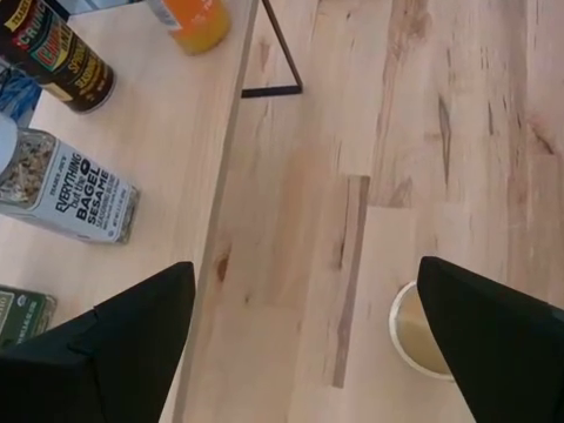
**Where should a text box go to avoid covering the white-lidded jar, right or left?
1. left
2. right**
2.

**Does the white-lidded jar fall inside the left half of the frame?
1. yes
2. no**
1.

